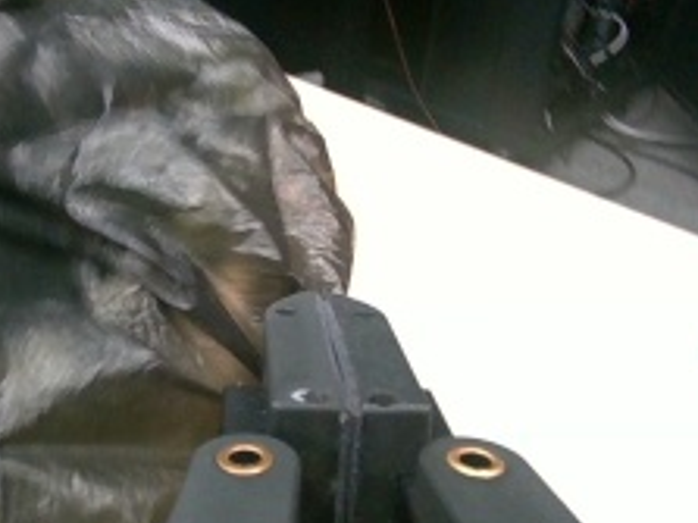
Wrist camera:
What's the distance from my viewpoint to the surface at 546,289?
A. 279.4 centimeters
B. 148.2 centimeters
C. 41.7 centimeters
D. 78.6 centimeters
C
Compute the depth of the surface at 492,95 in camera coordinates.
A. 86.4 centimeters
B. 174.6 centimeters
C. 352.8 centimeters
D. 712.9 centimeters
B
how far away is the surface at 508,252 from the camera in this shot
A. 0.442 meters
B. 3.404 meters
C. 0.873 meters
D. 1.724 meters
A
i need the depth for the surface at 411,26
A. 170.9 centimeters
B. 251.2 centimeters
A
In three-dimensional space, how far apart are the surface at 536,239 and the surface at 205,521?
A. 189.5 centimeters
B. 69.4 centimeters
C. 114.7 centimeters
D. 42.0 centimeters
D
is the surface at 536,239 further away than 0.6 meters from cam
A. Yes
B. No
B
